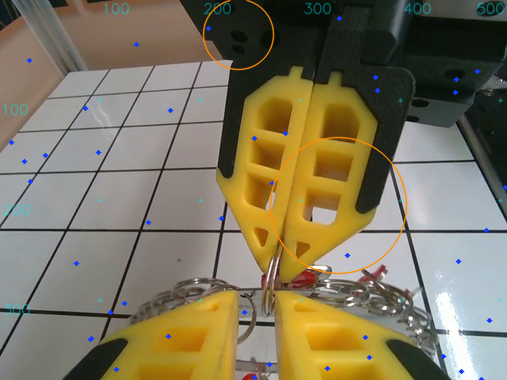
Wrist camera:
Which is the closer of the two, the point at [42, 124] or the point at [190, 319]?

the point at [190, 319]

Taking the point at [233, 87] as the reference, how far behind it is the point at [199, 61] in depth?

around 0.575 meters

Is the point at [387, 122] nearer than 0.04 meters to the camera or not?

no

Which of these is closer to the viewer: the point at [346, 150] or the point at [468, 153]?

the point at [346, 150]

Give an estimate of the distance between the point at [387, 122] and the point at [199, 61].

around 0.662 meters

